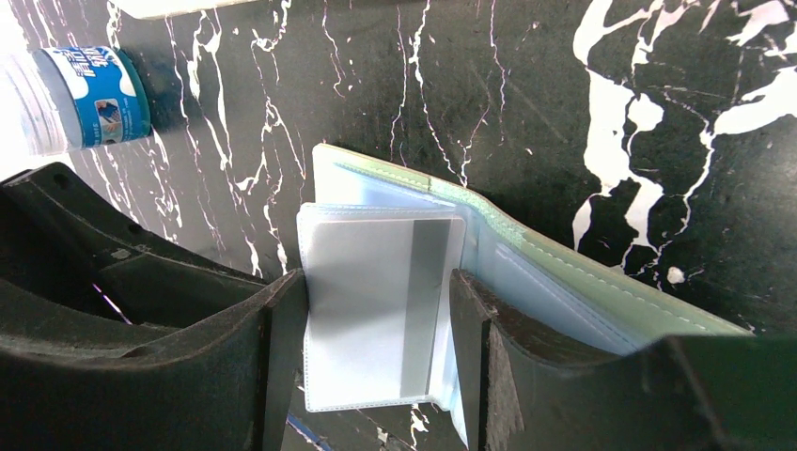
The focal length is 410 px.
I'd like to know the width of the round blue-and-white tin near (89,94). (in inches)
1.6
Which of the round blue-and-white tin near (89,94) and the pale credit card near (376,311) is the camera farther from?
round blue-and-white tin
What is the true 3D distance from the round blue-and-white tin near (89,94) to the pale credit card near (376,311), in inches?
9.5
